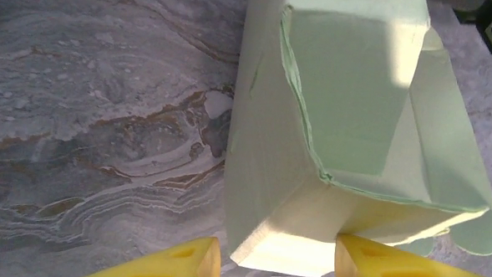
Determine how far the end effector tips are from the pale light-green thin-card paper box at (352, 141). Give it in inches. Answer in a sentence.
Distance from the claw tips to the pale light-green thin-card paper box is estimated at 1.5 inches.
